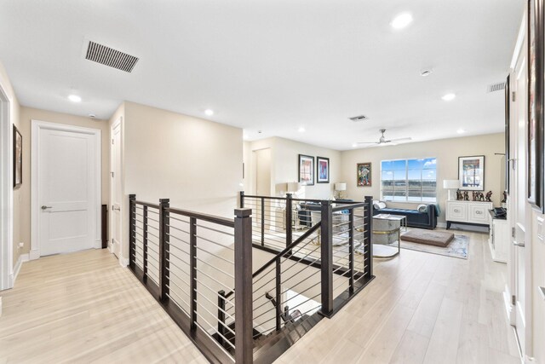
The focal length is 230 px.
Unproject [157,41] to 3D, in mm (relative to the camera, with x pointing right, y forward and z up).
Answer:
(-1040, 2094, 1267)

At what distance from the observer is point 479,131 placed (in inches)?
233

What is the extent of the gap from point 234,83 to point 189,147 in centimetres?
183

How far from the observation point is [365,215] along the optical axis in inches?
122

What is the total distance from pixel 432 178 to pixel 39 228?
31.3 ft

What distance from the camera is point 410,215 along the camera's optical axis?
22.2 feet

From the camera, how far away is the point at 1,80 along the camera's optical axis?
2.40 m

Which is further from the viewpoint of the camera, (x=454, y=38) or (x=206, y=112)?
(x=206, y=112)

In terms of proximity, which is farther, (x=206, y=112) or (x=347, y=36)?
(x=206, y=112)

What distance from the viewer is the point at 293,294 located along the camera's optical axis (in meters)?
5.57

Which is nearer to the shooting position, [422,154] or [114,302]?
[114,302]

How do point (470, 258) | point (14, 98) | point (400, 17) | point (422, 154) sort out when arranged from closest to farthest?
point (400, 17), point (14, 98), point (470, 258), point (422, 154)

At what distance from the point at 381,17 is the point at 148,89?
2.85 metres

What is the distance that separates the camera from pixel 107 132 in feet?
15.0

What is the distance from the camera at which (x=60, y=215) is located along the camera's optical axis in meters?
4.07

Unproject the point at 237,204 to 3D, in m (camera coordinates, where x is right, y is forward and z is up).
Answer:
(-0.78, 5.14, -0.49)

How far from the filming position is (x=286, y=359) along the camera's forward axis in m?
1.70

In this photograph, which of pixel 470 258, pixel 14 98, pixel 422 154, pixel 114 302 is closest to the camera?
pixel 114 302

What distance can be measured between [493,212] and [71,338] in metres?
6.76

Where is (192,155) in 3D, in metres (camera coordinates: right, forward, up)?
(-1.50, 4.38, 0.50)

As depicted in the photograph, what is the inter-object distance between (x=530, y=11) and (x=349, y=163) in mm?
7932

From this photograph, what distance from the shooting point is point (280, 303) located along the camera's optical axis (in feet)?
8.32

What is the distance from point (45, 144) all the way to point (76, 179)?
0.71 metres
